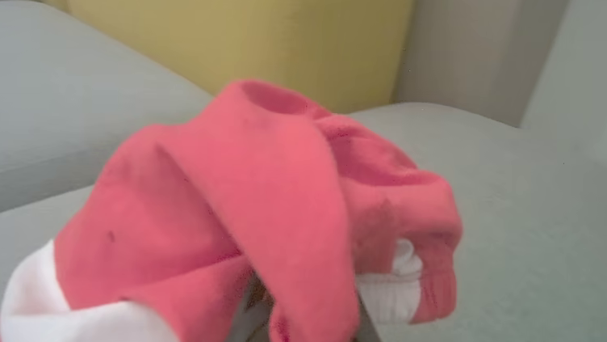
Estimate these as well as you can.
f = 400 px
- Please tell me whether the garment at (266, 230) or pixel (579, 115) is farther from the camera.
- pixel (579, 115)
- Let me know the depth of pixel (554, 299).
- 28.6 cm
- Does pixel (204, 41) lie beyond 30 cm of the camera?
- yes
